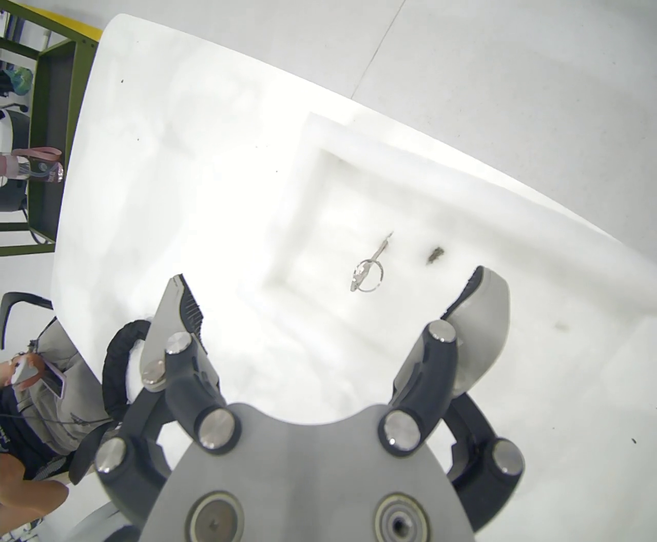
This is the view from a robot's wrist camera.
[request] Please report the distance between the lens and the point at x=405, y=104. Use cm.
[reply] 71.6 centimeters.
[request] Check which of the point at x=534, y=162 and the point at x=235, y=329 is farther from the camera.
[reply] The point at x=534, y=162.
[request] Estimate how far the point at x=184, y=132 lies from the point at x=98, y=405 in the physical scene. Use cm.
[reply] 74.0 centimeters.
